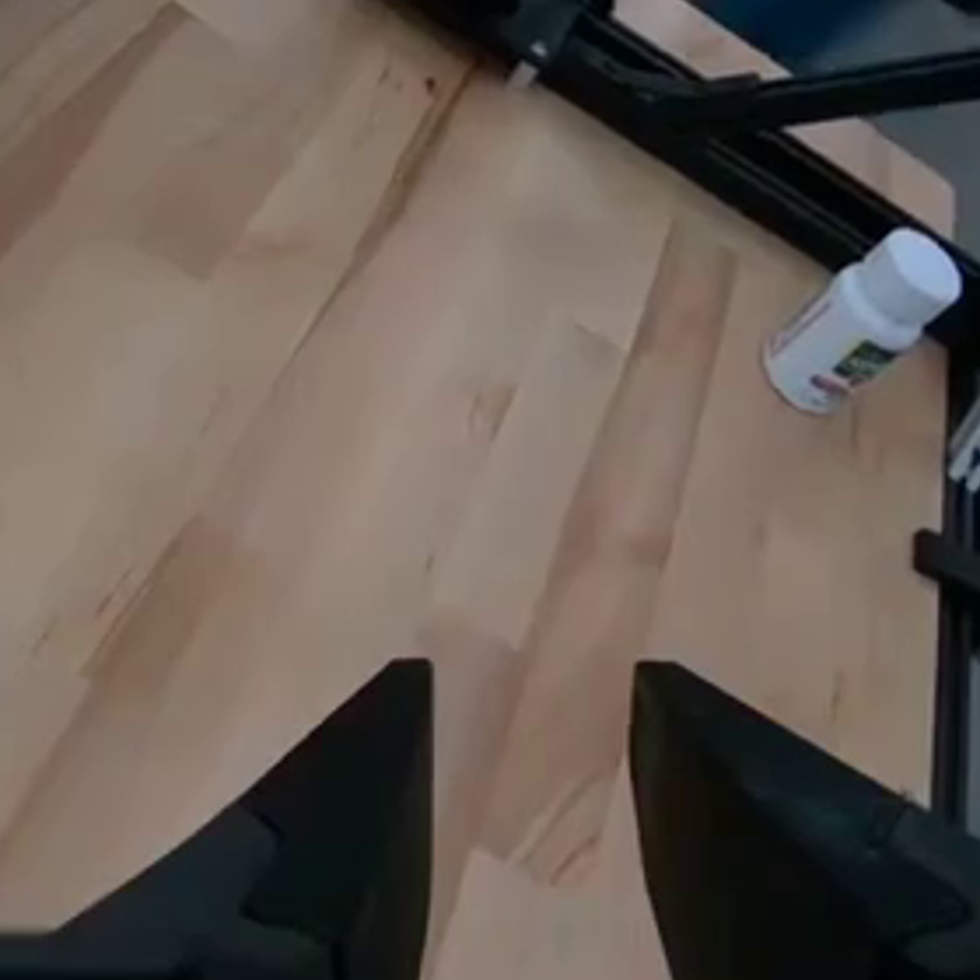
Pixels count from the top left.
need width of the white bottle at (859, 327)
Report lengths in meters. That'd be about 0.046m.
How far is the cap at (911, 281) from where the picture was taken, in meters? Roughly 0.533m from the viewpoint.
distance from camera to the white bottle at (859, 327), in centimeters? I'd say 55.3cm.
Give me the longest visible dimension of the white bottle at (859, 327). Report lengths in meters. 0.101m end to end.
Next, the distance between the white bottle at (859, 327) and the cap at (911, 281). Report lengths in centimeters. They're about 3.2cm apart.
